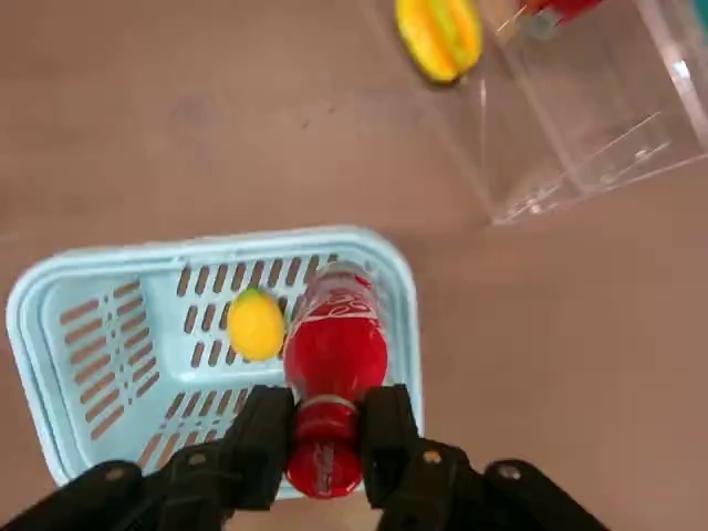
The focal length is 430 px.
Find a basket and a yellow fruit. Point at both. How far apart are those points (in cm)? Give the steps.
Basket: at (131, 371), depth: about 45.8 cm
Yellow fruit: at (254, 320), depth: about 46.9 cm
Gap across the image: about 14.2 cm
Depth gap = 46.9 - 45.8 = 1.1 cm
Straight-line distance = sqrt(gap across the image^2 + depth gap^2) = sqrt(14.2^2 + 1.1^2) = 14.2 cm
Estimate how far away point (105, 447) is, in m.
0.402
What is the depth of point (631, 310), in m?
0.539
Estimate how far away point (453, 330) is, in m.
0.537
